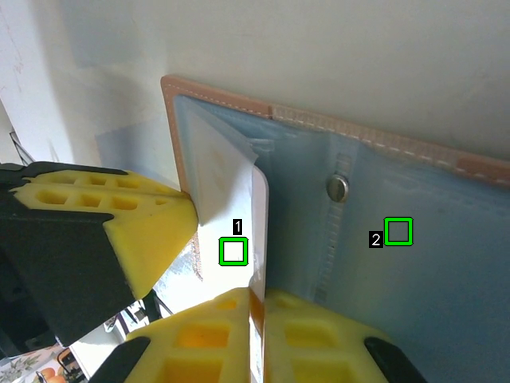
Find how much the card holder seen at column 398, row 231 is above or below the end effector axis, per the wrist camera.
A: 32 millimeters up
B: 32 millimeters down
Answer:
A
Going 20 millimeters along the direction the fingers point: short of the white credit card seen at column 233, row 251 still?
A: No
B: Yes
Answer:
B
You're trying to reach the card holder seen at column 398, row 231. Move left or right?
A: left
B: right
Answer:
B
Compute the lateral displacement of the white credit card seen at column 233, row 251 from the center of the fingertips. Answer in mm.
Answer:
10 millimeters left
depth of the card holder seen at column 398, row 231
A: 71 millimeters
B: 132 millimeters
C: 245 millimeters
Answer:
A
